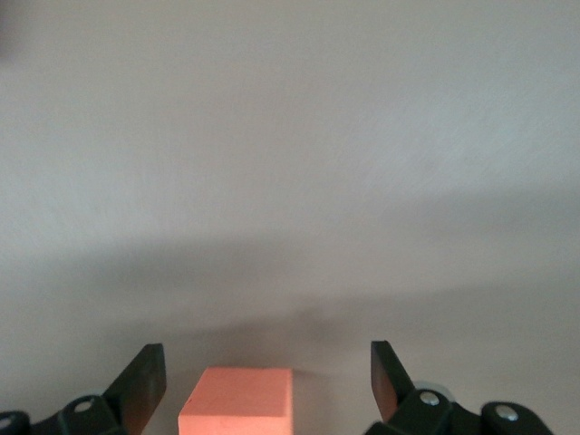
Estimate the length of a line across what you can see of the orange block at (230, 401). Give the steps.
True size: about 6.2 cm
Opposite edges: (187, 401), (291, 401)
Size in pixels = 291 - 187 = 104 px
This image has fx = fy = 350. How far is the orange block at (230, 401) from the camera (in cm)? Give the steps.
Depth = focal length * true size / size in pixels = 350 * 6.2 / 104 = 20.9 cm
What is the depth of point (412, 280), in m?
0.249
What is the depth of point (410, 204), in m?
0.246
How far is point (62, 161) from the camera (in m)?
0.252
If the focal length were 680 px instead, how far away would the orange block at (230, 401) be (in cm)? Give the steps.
Depth = focal length * true size / size in pixels = 680 * 6.2 / 104 = 40.5 cm
